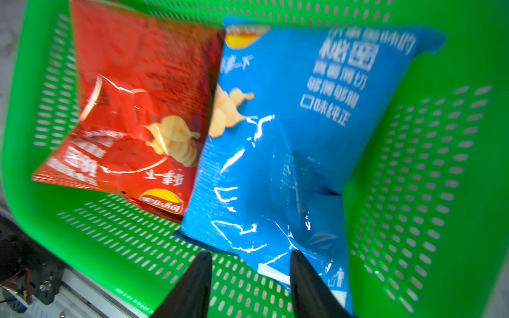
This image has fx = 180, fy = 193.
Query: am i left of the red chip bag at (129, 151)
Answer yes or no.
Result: no
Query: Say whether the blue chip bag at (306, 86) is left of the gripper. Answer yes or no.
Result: no
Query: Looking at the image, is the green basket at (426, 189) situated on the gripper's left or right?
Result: right
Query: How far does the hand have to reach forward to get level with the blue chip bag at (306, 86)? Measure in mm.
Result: about 59 millimetres
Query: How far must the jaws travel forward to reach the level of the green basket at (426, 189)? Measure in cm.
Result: about 3.0 centimetres
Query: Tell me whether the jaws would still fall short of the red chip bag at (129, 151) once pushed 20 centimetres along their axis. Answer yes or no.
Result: no
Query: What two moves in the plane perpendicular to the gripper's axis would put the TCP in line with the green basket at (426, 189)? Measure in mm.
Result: 110 millimetres right, 21 millimetres up
